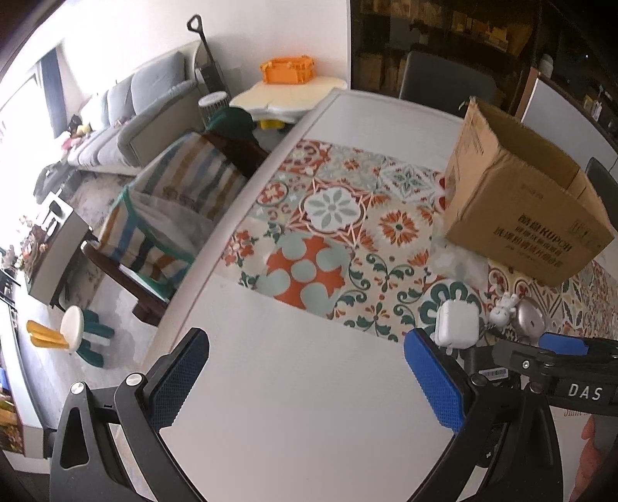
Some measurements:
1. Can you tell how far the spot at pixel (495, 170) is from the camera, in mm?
around 155mm
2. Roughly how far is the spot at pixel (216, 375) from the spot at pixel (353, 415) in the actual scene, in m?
around 0.145m
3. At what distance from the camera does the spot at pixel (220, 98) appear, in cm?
around 106.8cm
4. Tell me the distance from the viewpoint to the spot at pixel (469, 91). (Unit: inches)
around 21.1in
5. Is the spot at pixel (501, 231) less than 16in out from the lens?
yes
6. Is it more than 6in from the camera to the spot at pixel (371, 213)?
yes
